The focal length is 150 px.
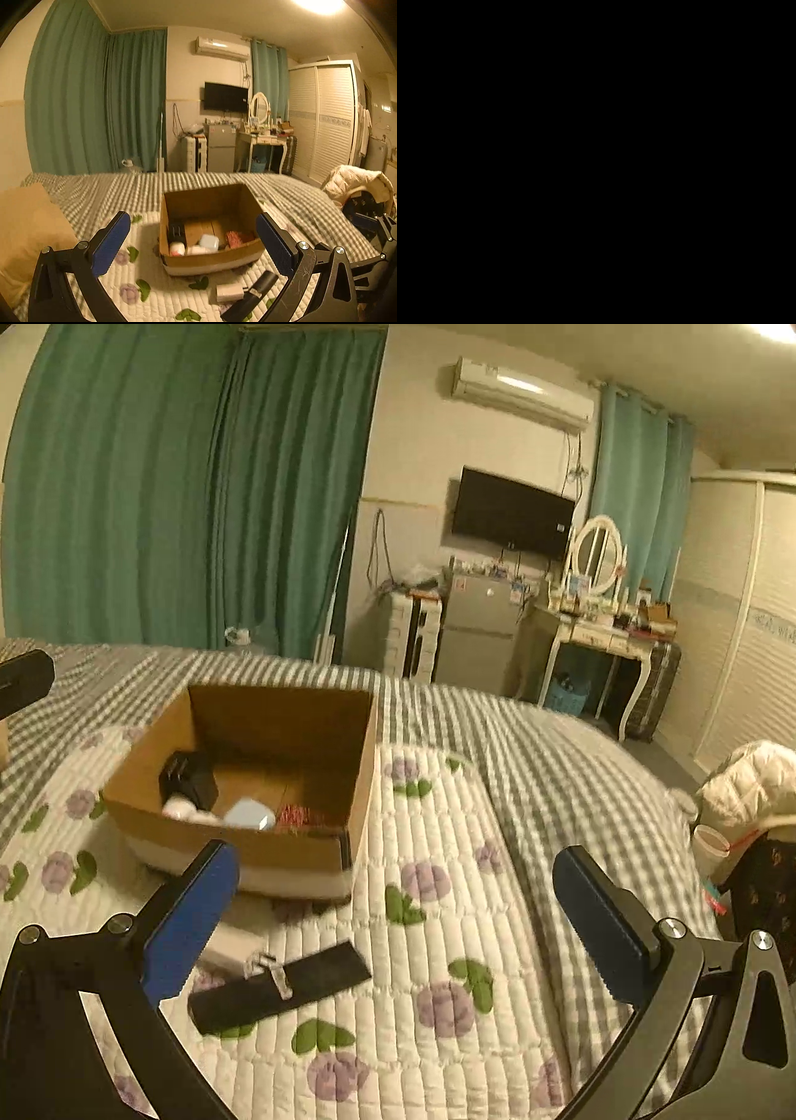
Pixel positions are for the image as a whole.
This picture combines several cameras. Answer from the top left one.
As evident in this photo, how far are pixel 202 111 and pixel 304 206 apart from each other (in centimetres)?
206.4

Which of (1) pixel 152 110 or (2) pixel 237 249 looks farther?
(1) pixel 152 110

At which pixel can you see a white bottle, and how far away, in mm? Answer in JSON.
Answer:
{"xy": [177, 248], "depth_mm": 309}

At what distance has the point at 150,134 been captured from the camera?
7.306 feet

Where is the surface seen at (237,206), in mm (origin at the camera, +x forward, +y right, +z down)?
(436, 136, 111)

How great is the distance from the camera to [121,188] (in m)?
0.53

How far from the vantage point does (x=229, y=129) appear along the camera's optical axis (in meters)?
1.99

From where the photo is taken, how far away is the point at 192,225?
40.4cm

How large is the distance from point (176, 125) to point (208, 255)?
2.15 meters

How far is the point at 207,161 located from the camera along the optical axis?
2.06 metres

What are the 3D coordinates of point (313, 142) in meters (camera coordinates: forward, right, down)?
(1.869, 1.977, -0.441)

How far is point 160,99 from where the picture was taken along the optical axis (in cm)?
209.4

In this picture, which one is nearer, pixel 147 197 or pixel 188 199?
pixel 188 199

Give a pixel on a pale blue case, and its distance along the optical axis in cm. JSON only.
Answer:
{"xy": [209, 242], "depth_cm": 33.4}

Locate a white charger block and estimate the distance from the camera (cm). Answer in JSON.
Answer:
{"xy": [229, 292], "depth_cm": 22.0}

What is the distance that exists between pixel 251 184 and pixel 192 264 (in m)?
0.45

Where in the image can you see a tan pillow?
[27, 235]

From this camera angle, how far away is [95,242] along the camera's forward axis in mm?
67

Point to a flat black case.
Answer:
(250, 297)

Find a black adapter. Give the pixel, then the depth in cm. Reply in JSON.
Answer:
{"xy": [177, 231], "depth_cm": 31.7}

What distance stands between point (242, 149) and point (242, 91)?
3.088 feet

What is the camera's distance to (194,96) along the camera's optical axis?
2099 millimetres

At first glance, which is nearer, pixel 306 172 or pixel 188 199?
pixel 188 199
